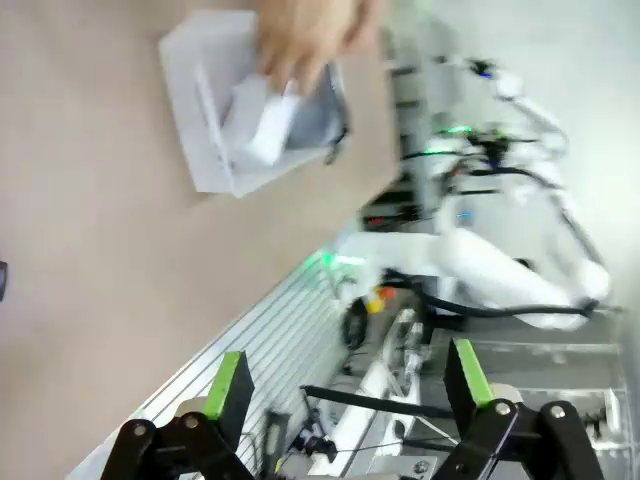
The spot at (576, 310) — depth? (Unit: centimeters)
70.4 cm, roughly.
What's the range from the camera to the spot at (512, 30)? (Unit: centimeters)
Close to 274.0 cm.
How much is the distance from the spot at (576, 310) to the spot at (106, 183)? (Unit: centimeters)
Around 91.9 cm, point to point.
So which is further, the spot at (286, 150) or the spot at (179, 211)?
The spot at (286, 150) lies farther out.
